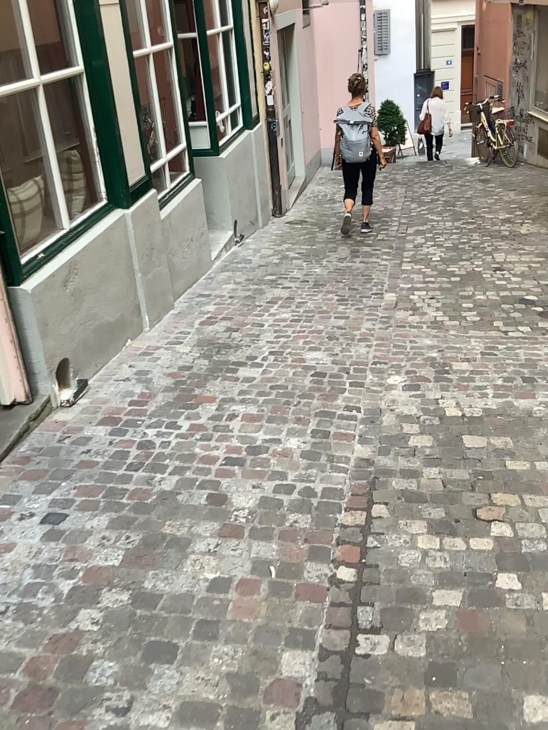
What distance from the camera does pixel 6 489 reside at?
299cm

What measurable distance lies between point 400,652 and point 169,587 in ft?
2.41

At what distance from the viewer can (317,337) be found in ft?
15.1

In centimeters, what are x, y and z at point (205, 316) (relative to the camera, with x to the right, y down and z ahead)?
(-45, -32, 499)

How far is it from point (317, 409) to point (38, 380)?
4.27ft

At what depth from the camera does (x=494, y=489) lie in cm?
290

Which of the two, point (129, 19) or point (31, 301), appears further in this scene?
point (129, 19)

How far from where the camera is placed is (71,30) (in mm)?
4011

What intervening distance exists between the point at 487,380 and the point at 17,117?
2936 millimetres

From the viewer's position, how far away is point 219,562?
8.36ft

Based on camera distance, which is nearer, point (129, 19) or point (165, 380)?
point (165, 380)

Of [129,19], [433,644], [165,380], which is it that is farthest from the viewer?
[129,19]

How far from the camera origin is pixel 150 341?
4.58m

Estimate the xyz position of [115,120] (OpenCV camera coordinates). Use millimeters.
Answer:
(-933, -1431, 4446)

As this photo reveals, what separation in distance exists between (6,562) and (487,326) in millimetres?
3161

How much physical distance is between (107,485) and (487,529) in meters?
1.42

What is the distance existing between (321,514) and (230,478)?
439 mm

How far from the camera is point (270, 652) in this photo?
2.15 m

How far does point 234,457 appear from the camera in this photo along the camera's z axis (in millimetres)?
3240

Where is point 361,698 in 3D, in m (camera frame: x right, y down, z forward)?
(0.22, 0.83, 1.98)

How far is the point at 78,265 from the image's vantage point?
382 centimetres

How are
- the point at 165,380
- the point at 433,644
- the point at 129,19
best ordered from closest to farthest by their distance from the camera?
the point at 433,644 → the point at 165,380 → the point at 129,19
